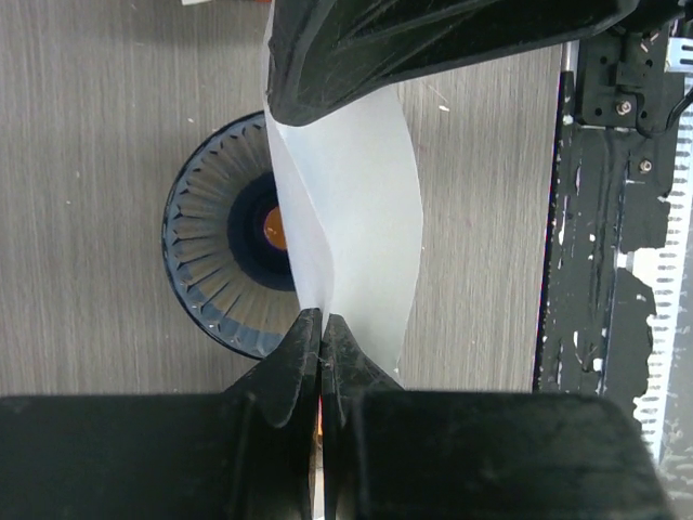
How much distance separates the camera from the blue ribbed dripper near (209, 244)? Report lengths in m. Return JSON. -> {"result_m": 0.189}
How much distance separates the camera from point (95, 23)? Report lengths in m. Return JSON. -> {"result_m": 0.323}
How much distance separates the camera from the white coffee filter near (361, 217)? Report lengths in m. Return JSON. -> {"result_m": 0.146}
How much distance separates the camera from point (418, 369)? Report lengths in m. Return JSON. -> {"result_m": 0.398}
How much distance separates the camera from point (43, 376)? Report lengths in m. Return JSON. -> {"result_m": 0.347}
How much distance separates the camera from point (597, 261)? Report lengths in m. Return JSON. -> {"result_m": 0.412}
